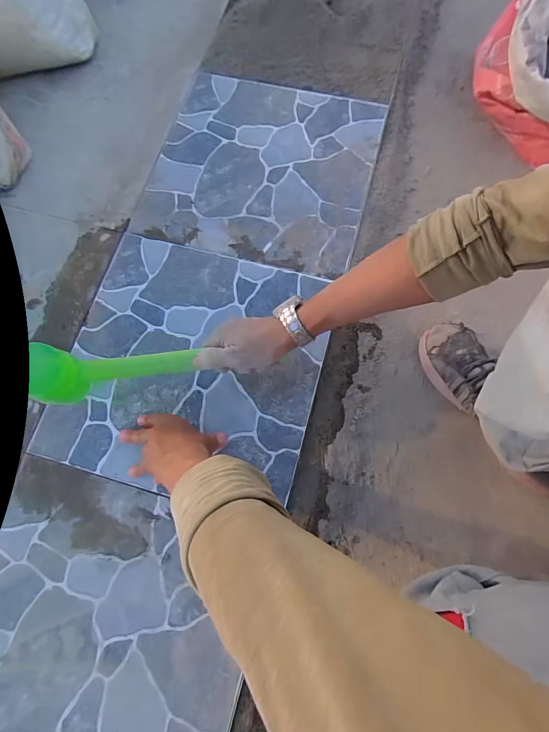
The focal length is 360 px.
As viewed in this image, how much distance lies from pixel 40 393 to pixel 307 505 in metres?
0.370

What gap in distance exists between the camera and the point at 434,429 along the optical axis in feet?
1.863

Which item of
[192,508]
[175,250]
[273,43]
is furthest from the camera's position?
[273,43]

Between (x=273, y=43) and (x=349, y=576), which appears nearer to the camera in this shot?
(x=349, y=576)

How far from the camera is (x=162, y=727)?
452 mm

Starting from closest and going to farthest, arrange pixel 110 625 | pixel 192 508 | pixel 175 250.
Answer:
1. pixel 192 508
2. pixel 110 625
3. pixel 175 250

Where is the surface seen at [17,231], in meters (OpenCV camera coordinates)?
(-0.462, -0.241, 0.640)

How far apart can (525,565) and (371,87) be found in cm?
87.4

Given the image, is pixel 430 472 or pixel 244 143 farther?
pixel 244 143

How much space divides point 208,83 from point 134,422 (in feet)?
2.227

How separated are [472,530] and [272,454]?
0.312m

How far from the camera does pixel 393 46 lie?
721 mm

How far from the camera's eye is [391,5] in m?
0.728

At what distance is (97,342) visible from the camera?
0.589 metres

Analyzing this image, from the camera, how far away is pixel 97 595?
491mm

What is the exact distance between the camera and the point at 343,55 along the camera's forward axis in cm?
71.6

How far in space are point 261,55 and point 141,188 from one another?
1.260ft

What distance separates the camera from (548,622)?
31.6cm

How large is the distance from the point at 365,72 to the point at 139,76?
458 millimetres

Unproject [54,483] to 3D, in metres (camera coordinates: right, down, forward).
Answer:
(-0.327, 0.175, 0.531)

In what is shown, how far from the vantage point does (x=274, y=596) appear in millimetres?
168

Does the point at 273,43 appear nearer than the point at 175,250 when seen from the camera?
No

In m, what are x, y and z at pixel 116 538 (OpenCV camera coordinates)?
(-0.226, 0.247, 0.509)
